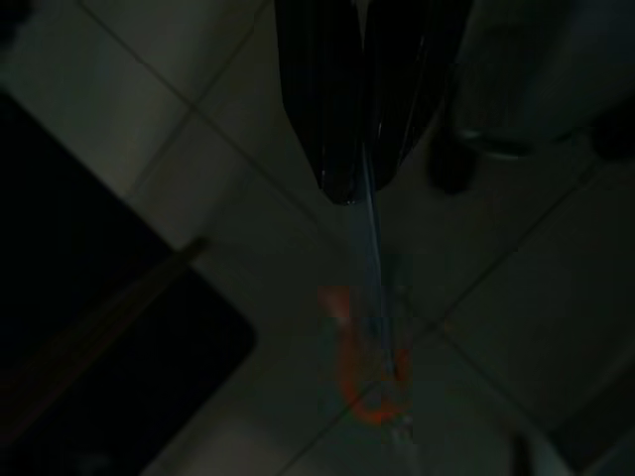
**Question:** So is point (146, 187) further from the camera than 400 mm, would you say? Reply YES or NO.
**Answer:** YES

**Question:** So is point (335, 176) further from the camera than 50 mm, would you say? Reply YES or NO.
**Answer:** YES

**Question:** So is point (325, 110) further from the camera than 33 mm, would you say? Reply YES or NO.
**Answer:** YES

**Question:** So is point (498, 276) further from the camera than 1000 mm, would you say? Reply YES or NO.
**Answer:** NO

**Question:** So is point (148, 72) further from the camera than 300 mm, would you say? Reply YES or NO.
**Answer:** YES

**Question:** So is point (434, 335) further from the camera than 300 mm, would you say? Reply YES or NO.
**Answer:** YES

